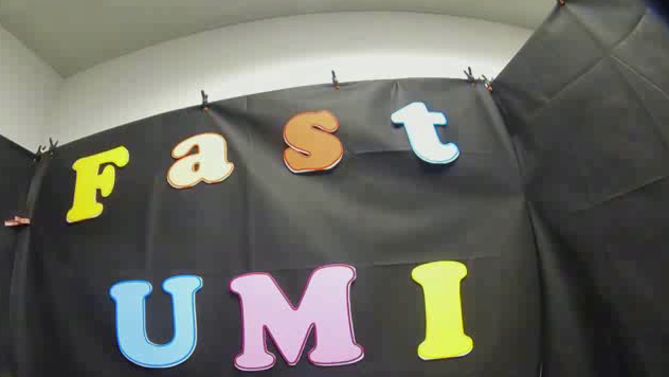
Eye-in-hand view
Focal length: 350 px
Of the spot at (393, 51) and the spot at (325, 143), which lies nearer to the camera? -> the spot at (325, 143)
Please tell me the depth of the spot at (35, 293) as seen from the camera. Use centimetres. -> roughly 84.0 centimetres
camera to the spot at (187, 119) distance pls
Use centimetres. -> roughly 117.9 centimetres
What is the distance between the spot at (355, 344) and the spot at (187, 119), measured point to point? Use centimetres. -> roughly 102.8 centimetres
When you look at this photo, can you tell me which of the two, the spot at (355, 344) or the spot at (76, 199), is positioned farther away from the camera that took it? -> the spot at (76, 199)
